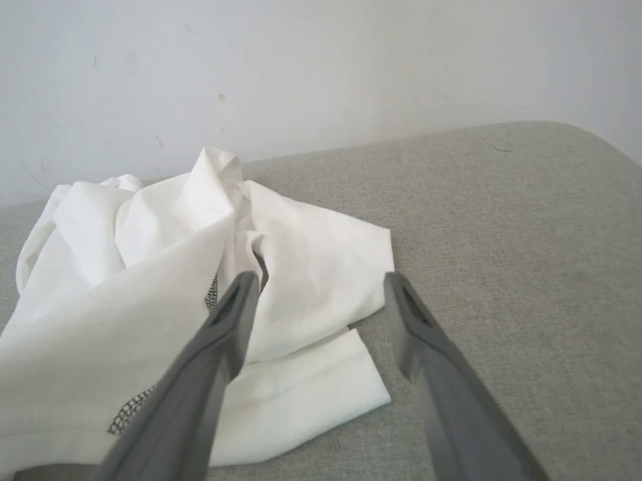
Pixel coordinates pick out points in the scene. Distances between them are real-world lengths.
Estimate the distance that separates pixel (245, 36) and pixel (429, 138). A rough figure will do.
About 11in
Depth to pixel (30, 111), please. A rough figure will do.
About 19in
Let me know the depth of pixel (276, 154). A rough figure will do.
About 21in
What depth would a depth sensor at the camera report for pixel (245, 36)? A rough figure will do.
About 16in
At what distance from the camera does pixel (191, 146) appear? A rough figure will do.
About 21in
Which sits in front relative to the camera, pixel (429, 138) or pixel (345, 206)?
Pixel (345, 206)
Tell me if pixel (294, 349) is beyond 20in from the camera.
No
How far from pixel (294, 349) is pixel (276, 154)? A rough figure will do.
About 16in
